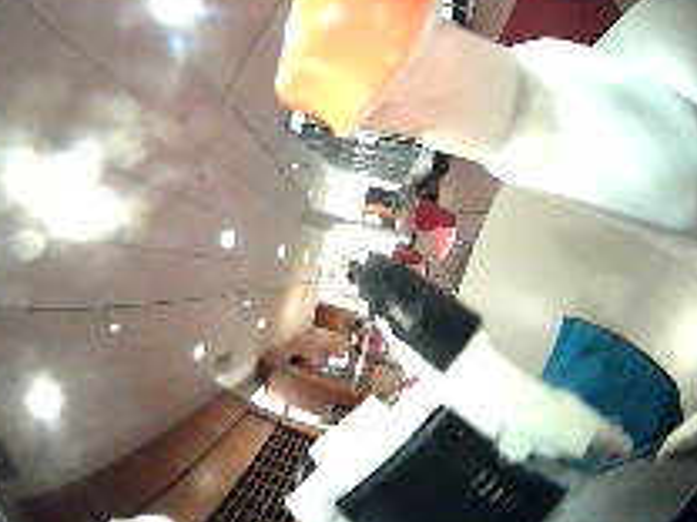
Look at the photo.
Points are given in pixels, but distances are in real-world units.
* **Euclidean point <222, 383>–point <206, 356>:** 1.1 m.
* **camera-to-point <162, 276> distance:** 2.5 m.
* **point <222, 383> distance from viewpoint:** 4.5 m.
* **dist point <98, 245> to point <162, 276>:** 0.9 m.
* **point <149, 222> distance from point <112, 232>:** 0.4 m.
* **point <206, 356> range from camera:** 3.8 m.
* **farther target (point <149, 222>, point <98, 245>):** Point <149, 222>.
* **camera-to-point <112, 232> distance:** 1.7 m.
